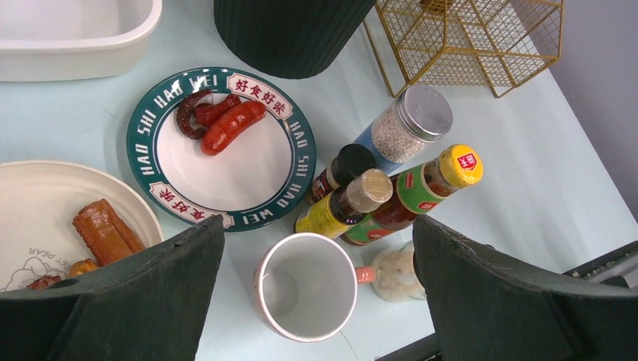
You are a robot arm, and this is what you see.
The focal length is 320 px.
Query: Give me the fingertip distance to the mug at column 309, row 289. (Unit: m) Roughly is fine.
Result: The gap is 0.19 metres.
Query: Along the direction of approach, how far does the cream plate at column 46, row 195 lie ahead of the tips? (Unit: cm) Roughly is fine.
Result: Estimated 9 centimetres.
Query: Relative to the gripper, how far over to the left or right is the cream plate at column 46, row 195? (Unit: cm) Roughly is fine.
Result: Roughly 24 centimetres to the left for the cream plate at column 46, row 195.
